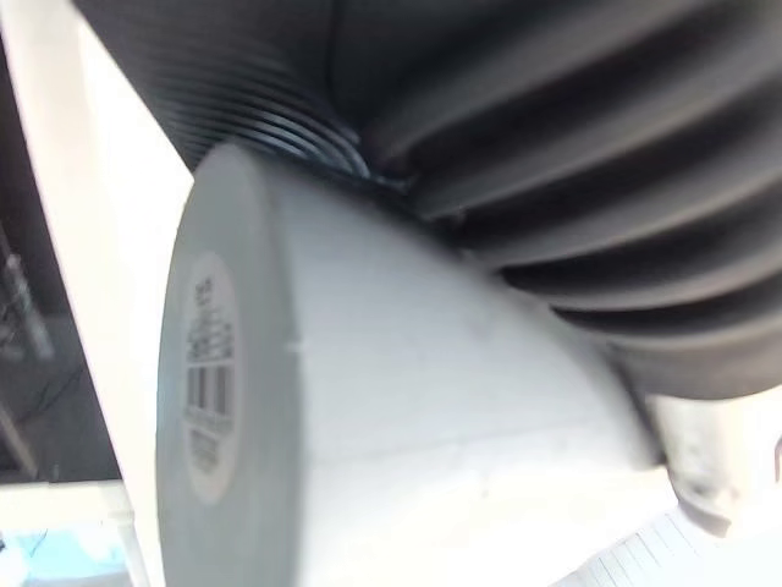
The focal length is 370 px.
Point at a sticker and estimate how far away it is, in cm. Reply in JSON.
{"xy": [213, 378], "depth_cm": 7.0}
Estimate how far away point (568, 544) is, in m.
0.072
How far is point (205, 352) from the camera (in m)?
0.072
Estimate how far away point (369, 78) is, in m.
0.059
